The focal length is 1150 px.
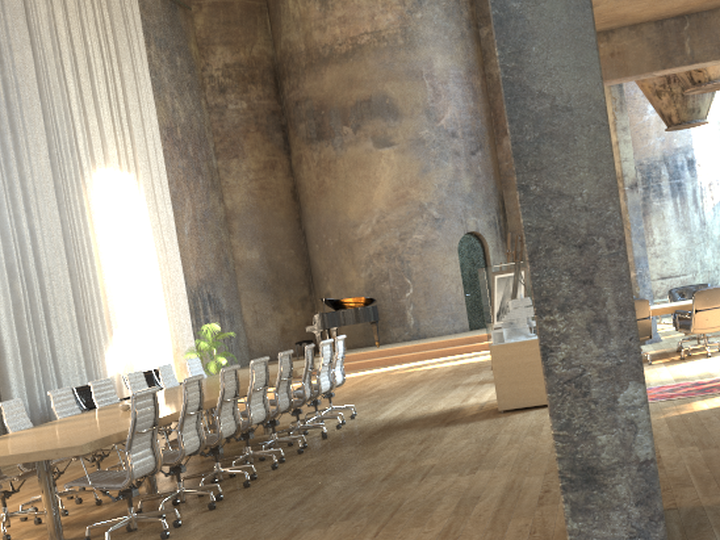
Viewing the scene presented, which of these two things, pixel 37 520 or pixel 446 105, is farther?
pixel 446 105

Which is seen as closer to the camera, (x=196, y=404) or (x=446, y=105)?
(x=196, y=404)

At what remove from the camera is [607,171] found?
5.19 metres

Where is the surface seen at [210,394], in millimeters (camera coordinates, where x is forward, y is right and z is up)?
(10561, -1369, -1147)

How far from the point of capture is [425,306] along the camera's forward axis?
87.6ft

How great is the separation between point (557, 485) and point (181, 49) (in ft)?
69.1

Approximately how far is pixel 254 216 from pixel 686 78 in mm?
13382

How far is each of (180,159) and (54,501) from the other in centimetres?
1765

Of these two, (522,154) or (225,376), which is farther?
(225,376)

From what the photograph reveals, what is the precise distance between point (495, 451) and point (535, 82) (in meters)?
4.75

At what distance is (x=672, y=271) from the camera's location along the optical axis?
25584mm

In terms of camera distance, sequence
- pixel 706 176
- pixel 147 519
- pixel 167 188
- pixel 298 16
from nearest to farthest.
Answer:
pixel 147 519, pixel 167 188, pixel 706 176, pixel 298 16

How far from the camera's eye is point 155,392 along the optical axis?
8049 millimetres

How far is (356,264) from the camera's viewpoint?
2717cm

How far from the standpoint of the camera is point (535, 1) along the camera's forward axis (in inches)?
207

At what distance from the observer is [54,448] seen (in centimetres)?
737

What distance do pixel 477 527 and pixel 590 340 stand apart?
5.84ft

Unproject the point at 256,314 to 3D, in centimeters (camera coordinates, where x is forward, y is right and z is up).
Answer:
(2790, -248, -109)

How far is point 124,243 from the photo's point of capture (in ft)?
68.9

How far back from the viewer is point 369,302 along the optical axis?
2610cm

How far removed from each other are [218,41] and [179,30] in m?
1.50

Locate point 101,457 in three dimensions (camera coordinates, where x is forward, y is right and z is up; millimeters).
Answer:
(10807, -2436, -1772)

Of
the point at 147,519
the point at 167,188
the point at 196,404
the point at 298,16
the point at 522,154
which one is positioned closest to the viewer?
the point at 522,154
